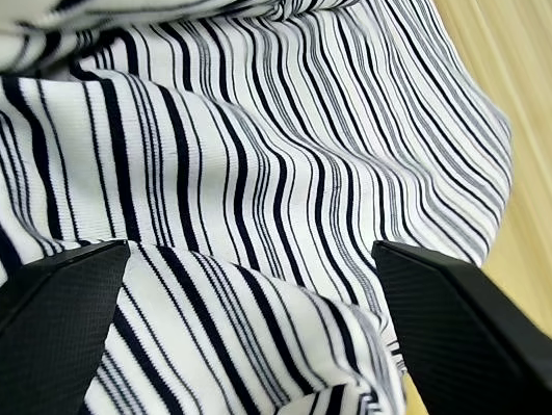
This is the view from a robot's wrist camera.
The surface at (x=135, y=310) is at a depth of 107mm.
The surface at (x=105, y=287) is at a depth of 84mm.
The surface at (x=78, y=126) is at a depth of 109mm.
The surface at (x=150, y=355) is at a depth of 102mm.
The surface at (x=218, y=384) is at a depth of 108mm.
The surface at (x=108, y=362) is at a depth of 95mm.
